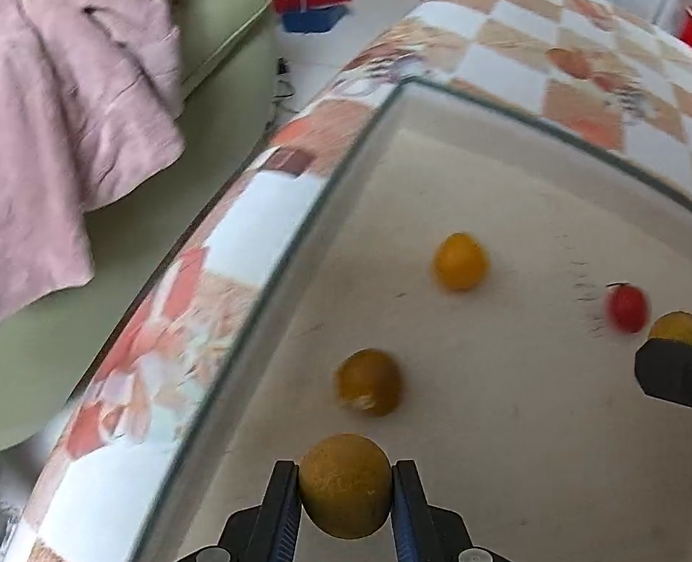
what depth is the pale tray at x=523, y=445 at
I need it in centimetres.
14.8
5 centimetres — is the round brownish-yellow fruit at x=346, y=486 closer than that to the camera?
no
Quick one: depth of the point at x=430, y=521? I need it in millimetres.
81
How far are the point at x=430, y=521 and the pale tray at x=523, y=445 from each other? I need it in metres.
0.084
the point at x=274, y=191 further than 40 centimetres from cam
no
